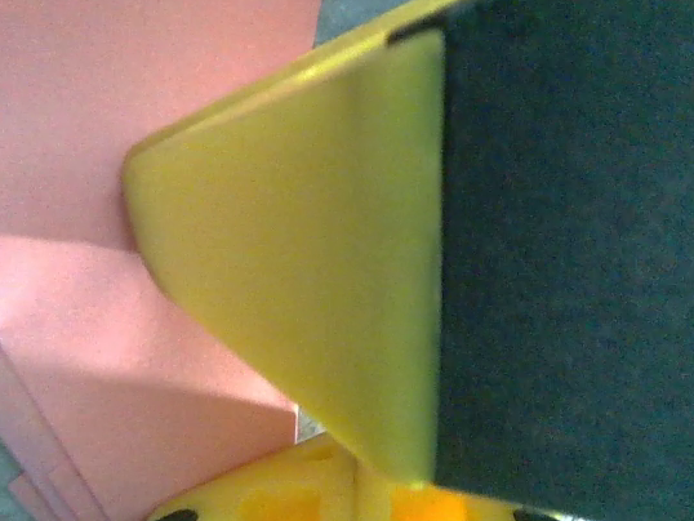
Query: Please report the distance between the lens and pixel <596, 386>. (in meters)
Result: 0.035 m
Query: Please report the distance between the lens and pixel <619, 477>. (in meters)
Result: 0.038 m
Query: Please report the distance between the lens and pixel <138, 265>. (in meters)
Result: 0.061 m
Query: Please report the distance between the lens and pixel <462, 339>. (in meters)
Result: 0.035 m
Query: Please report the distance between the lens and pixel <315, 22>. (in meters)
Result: 0.076 m
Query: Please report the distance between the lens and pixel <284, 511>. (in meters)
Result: 0.070 m
